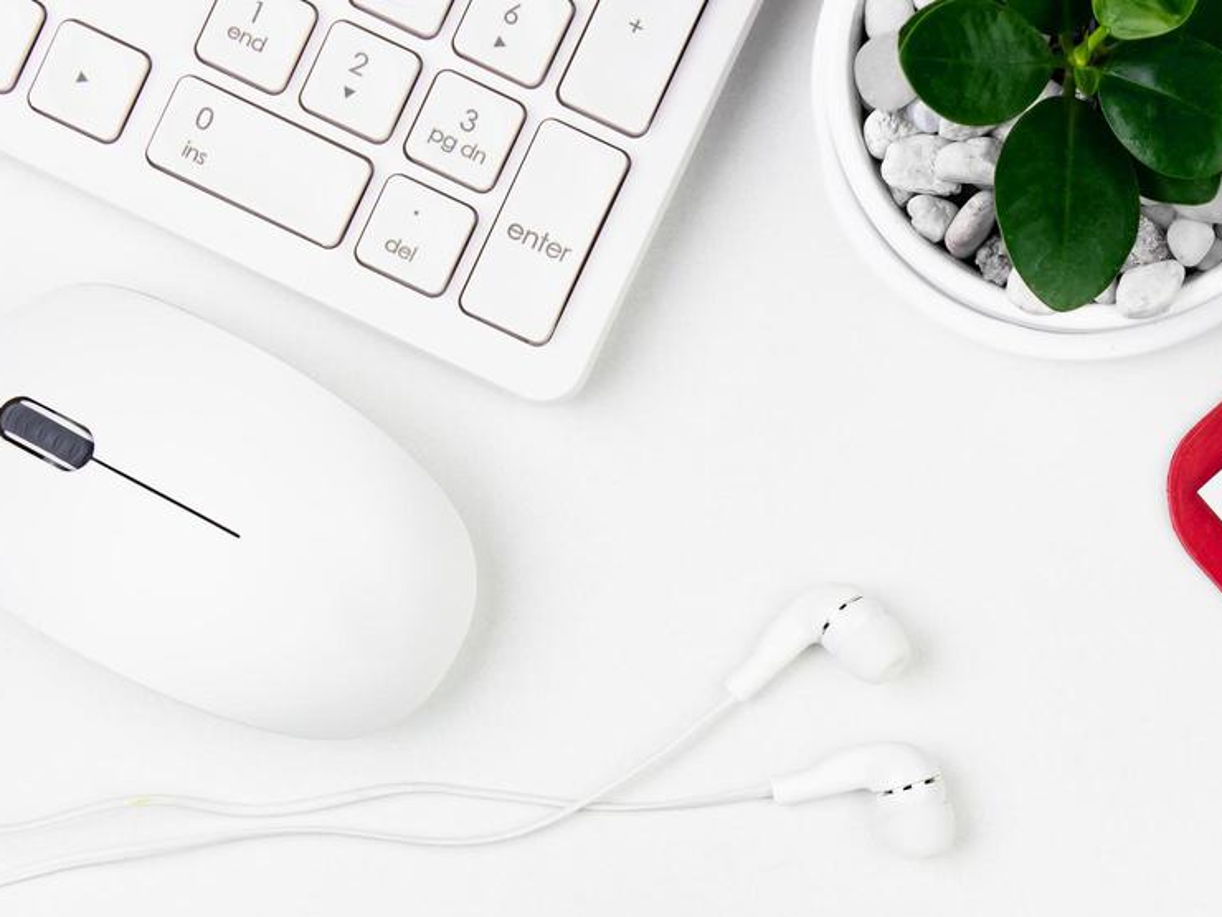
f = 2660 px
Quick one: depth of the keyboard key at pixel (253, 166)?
44.5 cm
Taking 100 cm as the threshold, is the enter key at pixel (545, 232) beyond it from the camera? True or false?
false
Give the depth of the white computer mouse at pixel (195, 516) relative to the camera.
42.9 cm
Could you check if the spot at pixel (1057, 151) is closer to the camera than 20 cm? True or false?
false
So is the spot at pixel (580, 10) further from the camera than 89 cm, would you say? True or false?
false
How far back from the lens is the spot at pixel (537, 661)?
46.5 cm
